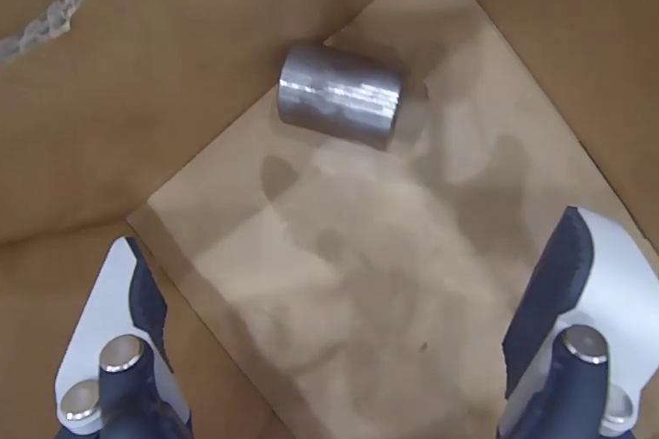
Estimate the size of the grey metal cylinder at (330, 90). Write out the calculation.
Physical size ~ 5.5 cm
Opposite edges: (280, 77), (398, 109)
Apparent size = sqrt((398 - 280)**2 + (109 - 77)**2) = 122 px
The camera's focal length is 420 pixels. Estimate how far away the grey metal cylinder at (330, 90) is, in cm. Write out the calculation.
Depth = focal length * physical size / apparent size = 420 * 5.5 / 122 = 18.9 cm
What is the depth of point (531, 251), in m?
0.21
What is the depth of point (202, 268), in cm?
23.3
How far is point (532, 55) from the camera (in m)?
0.18
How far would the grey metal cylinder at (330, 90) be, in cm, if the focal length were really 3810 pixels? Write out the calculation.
Depth = focal length * physical size / apparent size = 3810 * 5.5 / 122 = 171.8 cm
